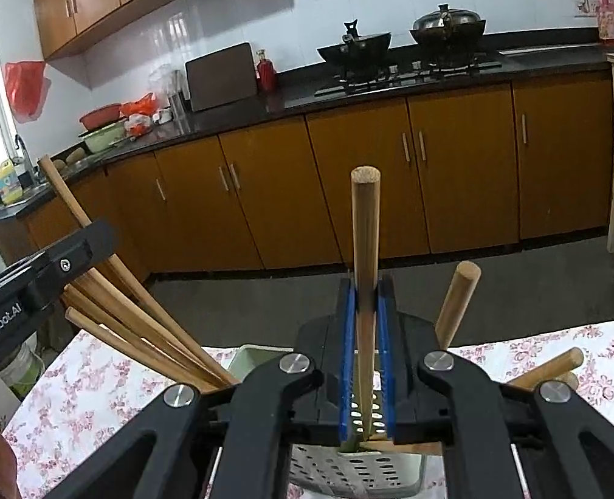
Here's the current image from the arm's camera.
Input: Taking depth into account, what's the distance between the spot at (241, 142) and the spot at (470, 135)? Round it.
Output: The distance from the spot at (241, 142) to the spot at (470, 135) is 0.9m.
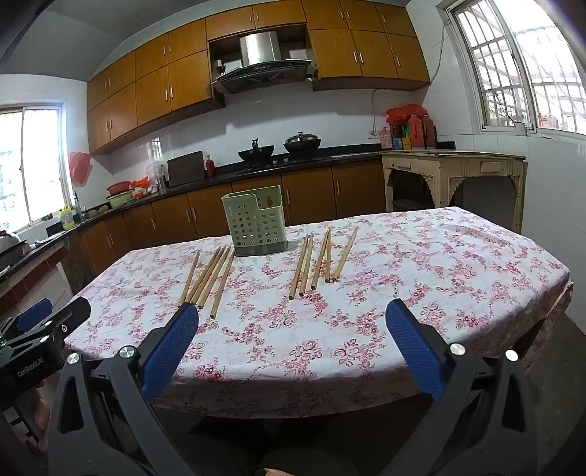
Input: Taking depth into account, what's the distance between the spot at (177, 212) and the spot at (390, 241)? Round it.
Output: The distance from the spot at (177, 212) to the spot at (390, 241) is 1.7m.
